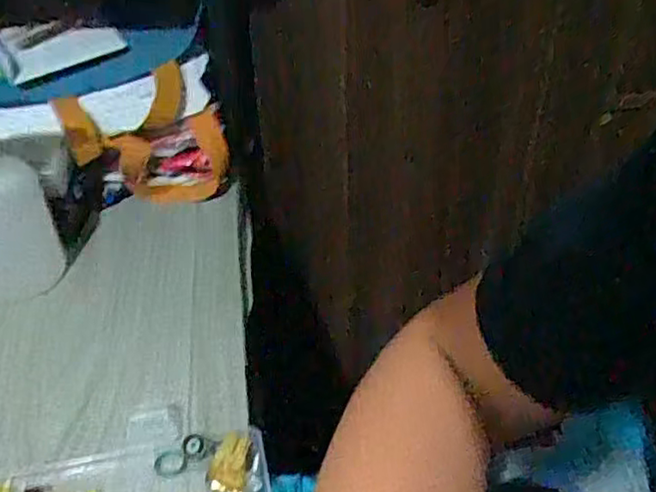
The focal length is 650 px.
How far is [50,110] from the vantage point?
0.565 m

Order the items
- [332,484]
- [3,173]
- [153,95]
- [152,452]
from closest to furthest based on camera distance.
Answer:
[332,484], [152,452], [3,173], [153,95]

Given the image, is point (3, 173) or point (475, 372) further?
point (3, 173)

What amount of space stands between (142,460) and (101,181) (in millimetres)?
276

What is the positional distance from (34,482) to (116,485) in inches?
1.91

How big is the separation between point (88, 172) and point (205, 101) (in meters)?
0.123

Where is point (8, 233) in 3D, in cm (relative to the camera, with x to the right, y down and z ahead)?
(-24.8, -1.0, 50.6)

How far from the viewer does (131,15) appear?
1.896 ft

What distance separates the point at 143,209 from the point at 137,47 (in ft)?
0.499

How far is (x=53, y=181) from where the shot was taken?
0.536m

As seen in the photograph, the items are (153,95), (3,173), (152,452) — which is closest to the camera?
(152,452)

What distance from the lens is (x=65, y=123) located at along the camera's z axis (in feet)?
1.858

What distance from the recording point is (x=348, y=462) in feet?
0.995

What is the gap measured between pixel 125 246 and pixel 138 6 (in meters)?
0.211

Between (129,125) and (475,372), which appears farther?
(129,125)

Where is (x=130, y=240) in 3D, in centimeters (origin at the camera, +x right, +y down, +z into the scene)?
(-18.0, -0.5, 59.4)

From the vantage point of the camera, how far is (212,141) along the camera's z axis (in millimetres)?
623

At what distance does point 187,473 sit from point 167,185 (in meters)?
0.300

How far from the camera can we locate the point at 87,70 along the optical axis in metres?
0.593

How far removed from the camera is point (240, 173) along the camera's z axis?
0.644 m

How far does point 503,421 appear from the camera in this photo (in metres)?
0.303

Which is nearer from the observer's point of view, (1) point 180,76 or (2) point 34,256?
(2) point 34,256

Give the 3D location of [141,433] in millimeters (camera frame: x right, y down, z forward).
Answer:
(-119, 119, 416)
